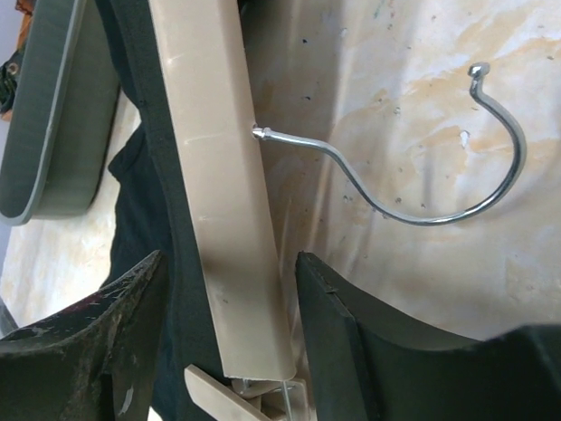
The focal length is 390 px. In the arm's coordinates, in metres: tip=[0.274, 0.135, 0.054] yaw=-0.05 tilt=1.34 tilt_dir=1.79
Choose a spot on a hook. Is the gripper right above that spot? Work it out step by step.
Hook: at (479, 70)
Spot straight below the gripper: (235, 260)
Gap right in the image ~ 0.083 m
Gap up in the image ~ 0.060 m
Image right, in the arm's axes = (cos(yaw), sin(yaw)) = (cos(-0.05), sin(-0.05)) = (0.999, -0.050)
Image up, in the arm's axes = (-sin(yaw), cos(yaw)) = (0.050, 0.999)
Move = gap right * image right + gap up * image up = 0.083 * (0.999, -0.050) + 0.060 * (0.050, 0.999) = (0.086, 0.056) m
New position = tip + move = (0.274, 0.135) + (0.086, 0.056) = (0.360, 0.191) m
Distance to move = sqrt(0.086**2 + 0.056**2) = 0.103 m
Lined up (within 0.02 m)? 0.103 >= 0.02, so no
